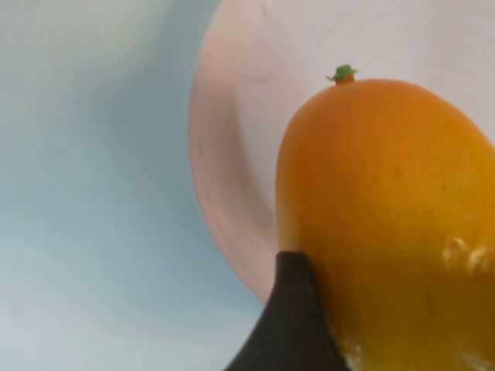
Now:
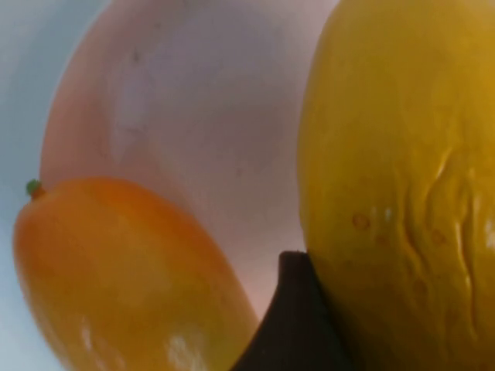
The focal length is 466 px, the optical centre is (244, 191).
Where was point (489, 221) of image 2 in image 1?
out of view
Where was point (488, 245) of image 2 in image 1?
out of view
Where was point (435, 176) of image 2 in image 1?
out of view
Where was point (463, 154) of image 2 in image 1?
out of view
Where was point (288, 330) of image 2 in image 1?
on the gripper
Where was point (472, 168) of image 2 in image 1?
out of view
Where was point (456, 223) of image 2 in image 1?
out of view
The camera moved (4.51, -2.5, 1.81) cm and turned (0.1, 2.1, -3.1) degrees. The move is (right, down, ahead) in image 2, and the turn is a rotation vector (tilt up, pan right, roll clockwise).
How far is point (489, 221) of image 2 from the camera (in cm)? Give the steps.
In image 1: out of view, so can't triangulate
Depth ≈ 7.3 cm
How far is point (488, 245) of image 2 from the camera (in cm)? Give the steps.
In image 1: out of view, so can't triangulate
Depth ≈ 7.3 cm
